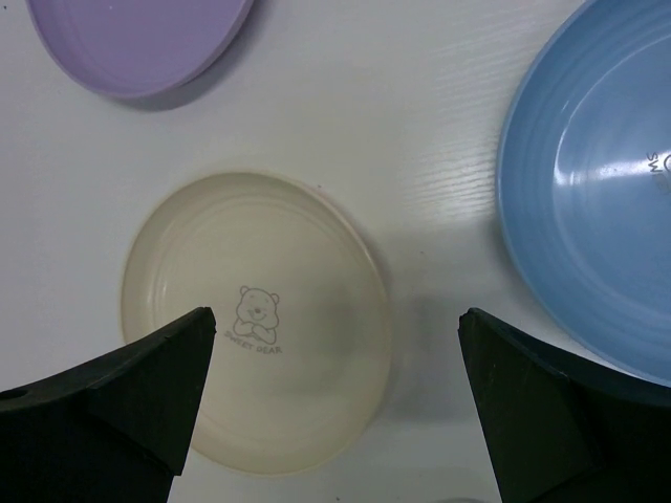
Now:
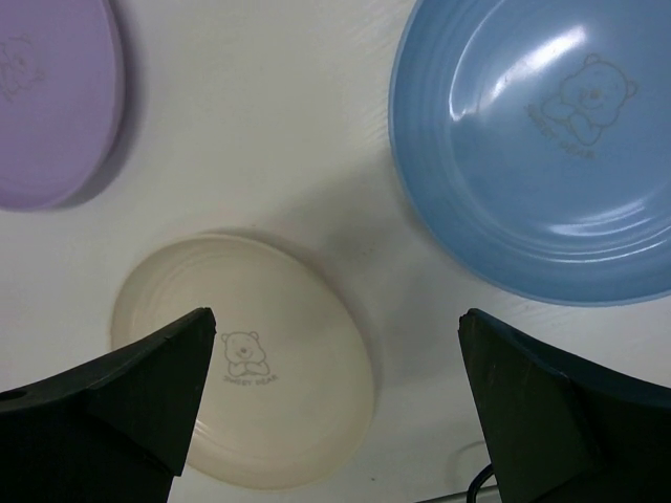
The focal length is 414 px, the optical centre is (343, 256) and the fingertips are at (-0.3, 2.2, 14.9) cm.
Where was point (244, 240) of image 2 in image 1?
[308, 191]
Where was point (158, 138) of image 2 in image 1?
[262, 73]
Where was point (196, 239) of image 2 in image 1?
[259, 174]
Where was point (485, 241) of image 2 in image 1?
[571, 285]
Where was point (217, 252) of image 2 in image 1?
[274, 199]
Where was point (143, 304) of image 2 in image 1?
[172, 233]
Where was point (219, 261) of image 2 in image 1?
[272, 210]
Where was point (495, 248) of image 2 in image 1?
[580, 296]
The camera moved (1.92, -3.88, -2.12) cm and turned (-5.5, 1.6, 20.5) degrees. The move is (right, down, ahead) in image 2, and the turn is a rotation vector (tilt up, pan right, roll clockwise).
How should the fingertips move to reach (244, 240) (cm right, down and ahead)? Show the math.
In image 1: (308, 191)
Lens distortion: small
With the camera's turn undone = (308, 191) rotated by (5.5, -1.6, -20.5) degrees = (268, 169)
Disparity in y = 169 − 240 = -71 px
Pixels from centre = 169 − 256 = -87 px
Depth = (focal length × move down − pixels from centre × move ahead) ÷ disparity = (414 × (-3.88) − (-87) × (-2.12)) ÷ (-71) = (-1606.32 − 184.44) ÷ (-71) = -1790.76 ÷ (-71) = 25.2 cm
Right of the camera = (x − centre x) × depth ÷ focal length = (244 − 343) × 25.2 ÷ 414 = -6.0 cm
Down from the camera = (y − centre y) × depth ÷ focal length = (240 − 256) × 25.2 ÷ 414 = -1.0 cm
From the fingertips = (right, down, depth) − fingertips = (-6.0, -1.0, 25.2) − (-0.3, 2.2, 14.9) = (-5.7, -3.2, 10.3) cm
Between the fingers? no
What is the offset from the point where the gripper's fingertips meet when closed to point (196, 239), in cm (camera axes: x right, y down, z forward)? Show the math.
In image 1: (259, 174)
Lens distortion: small
With the camera's turn undone = (259, 174) rotated by (5.5, -1.6, -20.5) degrees = (214, 170)
Disparity in y = 170 − 239 = -69 px
Pixels from centre = 170 − 256 = -86 px
Depth = (focal length × move down − pixels from centre × move ahead) ÷ disparity = (414 × (-3.88) − (-86) × (-2.12)) ÷ (-69) = (-1606.32 − 182.32) ÷ (-69) = -1788.64 ÷ (-69) = 25.9 cm
Right of the camera = (x − centre x) × depth ÷ focal length = (196 − 343) × 25.9 ÷ 414 = -9.2 cm
Down from the camera = (y − centre y) × depth ÷ focal length = (239 − 256) × 25.9 ÷ 414 = -1.1 cm
From the fingertips = (right, down, depth) − fingertips = (-9.2, -1.1, 25.9) − (-0.3, 2.2, 14.9) = (-8.9, -3.3, 11.0) cm
Between the fingers? no
